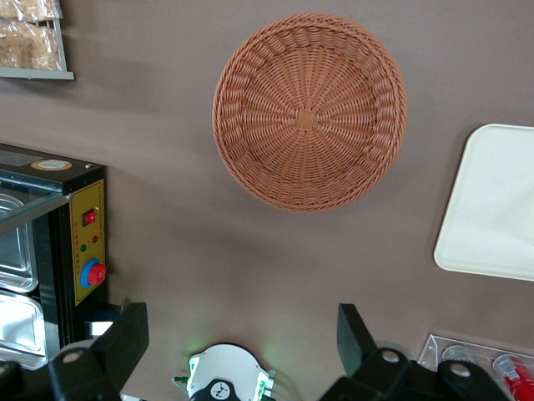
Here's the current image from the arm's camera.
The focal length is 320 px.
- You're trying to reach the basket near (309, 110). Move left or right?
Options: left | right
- right
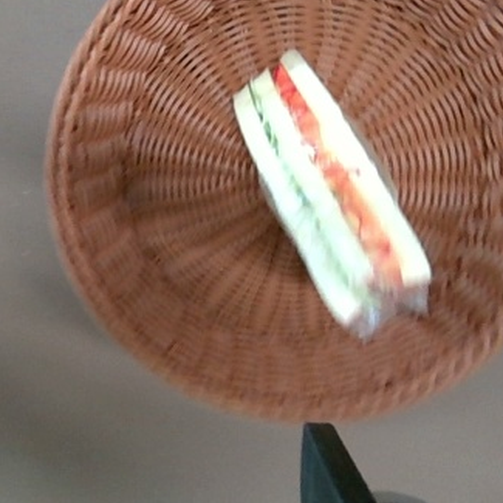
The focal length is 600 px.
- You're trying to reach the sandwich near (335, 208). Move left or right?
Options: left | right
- right
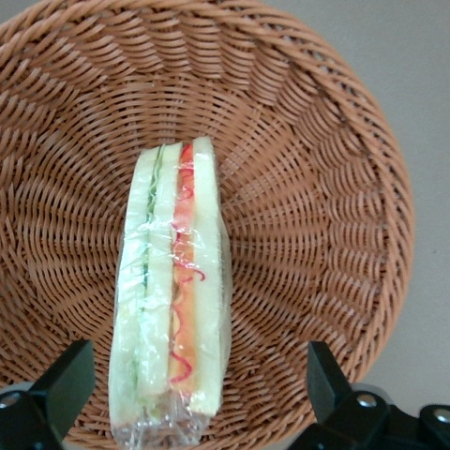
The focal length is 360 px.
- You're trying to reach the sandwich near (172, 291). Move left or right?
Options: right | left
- left
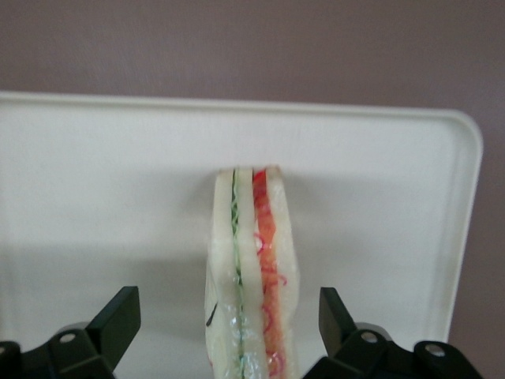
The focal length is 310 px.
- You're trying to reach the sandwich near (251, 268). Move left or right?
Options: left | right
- right
